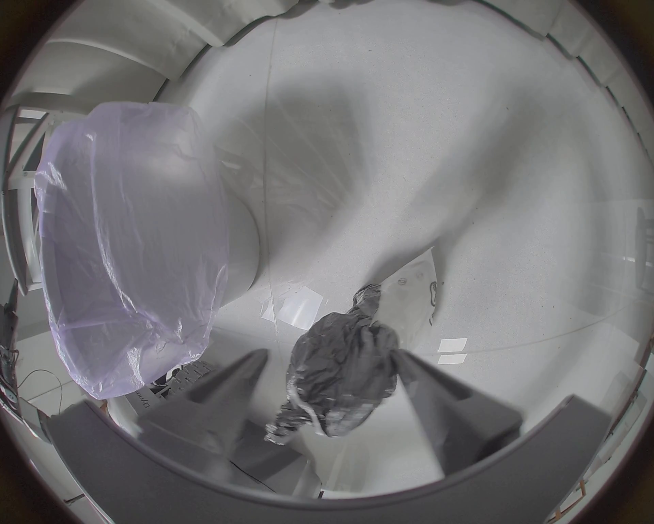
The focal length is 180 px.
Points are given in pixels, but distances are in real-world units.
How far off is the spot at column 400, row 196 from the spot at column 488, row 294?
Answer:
0.171 m
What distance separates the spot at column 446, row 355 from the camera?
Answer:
0.199 m
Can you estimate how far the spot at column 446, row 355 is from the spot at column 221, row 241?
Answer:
0.296 m
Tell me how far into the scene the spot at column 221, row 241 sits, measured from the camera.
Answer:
0.118 m
